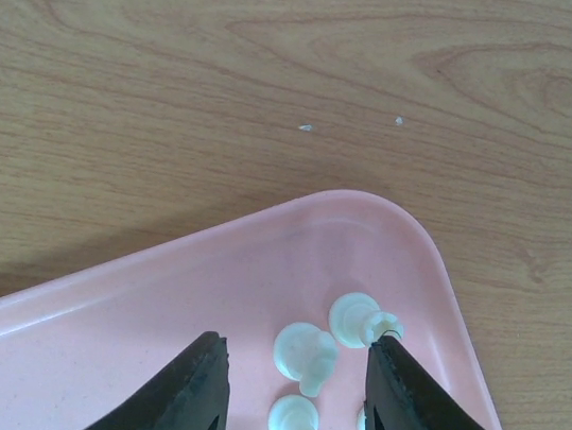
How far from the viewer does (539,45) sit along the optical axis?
0.167 metres

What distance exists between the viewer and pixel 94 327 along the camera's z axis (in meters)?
0.125

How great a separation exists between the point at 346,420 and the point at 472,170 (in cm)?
10.1

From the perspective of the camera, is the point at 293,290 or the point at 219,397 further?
the point at 293,290

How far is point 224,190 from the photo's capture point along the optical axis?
0.456 feet

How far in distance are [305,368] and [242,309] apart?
2.7 centimetres

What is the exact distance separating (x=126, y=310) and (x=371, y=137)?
10.0 cm

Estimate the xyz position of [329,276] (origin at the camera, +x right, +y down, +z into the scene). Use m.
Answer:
(0.015, 0.021, 0.139)

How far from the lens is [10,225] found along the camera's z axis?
0.416ft

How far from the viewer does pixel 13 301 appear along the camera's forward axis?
0.113 meters

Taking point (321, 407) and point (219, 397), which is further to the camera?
point (321, 407)

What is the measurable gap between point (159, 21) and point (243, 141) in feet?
0.162

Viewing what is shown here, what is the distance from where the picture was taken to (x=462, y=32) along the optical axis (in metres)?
0.161

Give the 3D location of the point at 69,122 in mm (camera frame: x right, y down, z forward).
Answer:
(-69, -29, 133)

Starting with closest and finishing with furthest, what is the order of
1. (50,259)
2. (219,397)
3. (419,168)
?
(219,397) → (50,259) → (419,168)

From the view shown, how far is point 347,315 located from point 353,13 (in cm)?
11.0

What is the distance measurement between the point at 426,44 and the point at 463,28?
1.8 cm

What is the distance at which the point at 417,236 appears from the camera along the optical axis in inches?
5.32

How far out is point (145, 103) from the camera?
137 mm

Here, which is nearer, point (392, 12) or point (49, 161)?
point (49, 161)

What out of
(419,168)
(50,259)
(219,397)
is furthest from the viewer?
(419,168)

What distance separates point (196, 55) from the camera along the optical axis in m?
0.142

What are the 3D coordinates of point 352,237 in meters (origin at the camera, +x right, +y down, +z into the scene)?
(0.023, 0.008, 0.141)
